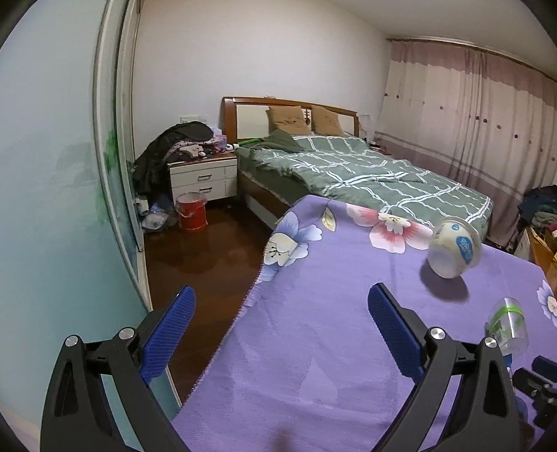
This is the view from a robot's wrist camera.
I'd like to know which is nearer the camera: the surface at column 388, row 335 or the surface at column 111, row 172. the surface at column 388, row 335
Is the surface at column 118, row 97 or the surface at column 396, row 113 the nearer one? the surface at column 118, row 97
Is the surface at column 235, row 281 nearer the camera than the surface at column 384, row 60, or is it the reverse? the surface at column 235, row 281
